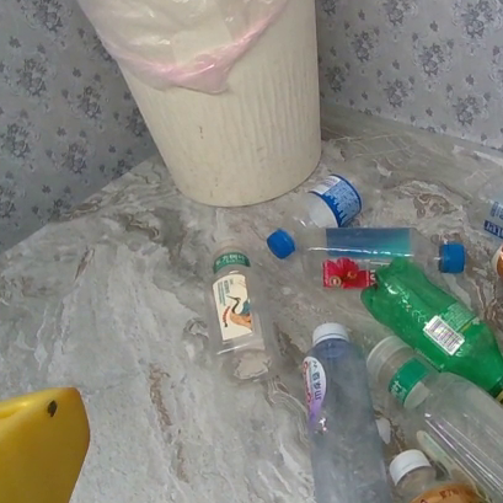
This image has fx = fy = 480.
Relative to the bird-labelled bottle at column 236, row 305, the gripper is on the right.
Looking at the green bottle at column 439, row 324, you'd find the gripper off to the left in this shot.
